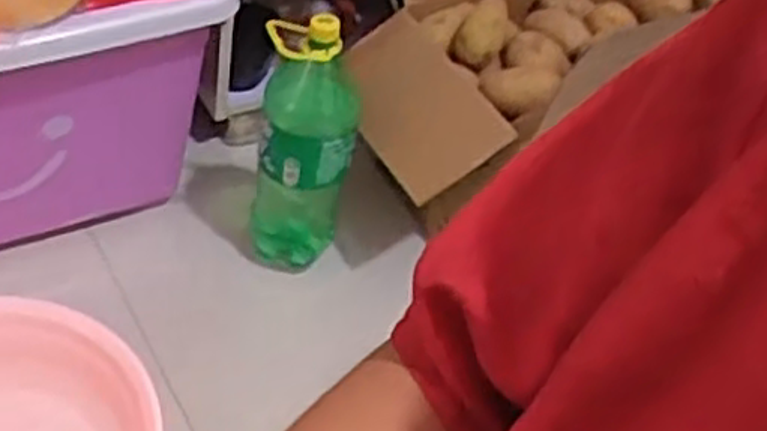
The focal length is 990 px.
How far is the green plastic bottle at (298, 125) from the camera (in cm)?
109.1
